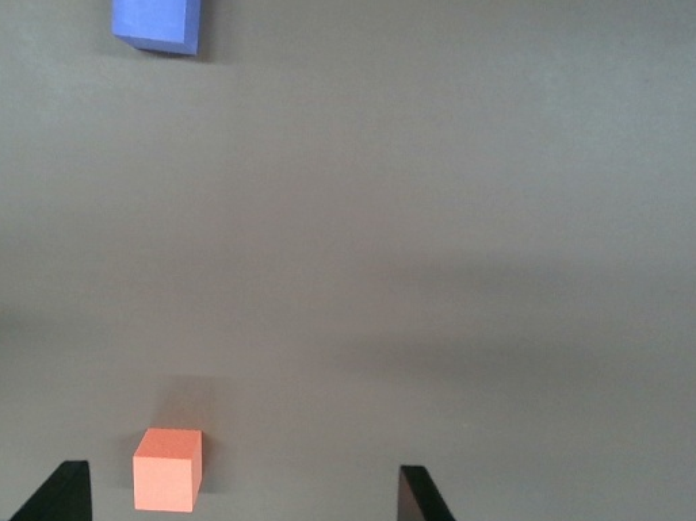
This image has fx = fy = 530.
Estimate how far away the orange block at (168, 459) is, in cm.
54.3
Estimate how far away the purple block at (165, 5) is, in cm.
45.9
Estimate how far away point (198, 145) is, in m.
0.500
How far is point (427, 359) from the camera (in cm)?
55.4
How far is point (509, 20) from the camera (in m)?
0.469
